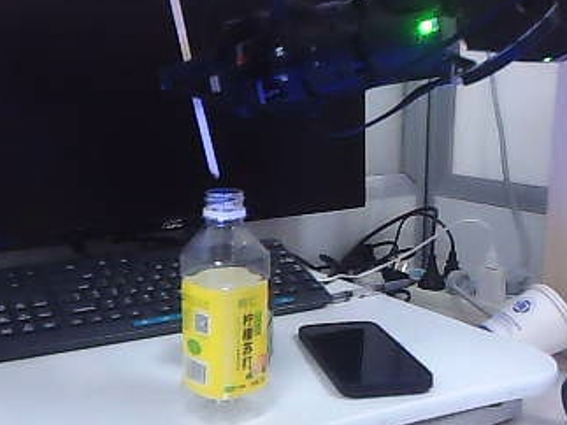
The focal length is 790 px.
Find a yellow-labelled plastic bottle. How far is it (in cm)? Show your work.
Location: (223, 260)
Edge pixels: (181, 303), (267, 303)
Size in the image = 267 - 181 = 86 px
Physical size ≈ 6.4 cm
Distance from the camera = focal length * physical size / size in the image = 790 * 6.4 / 86 = 58.8 cm
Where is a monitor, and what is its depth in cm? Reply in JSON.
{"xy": [28, 36], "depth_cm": 79.0}
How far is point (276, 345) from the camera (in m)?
0.767
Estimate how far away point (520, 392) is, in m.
0.683
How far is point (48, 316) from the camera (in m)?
0.772
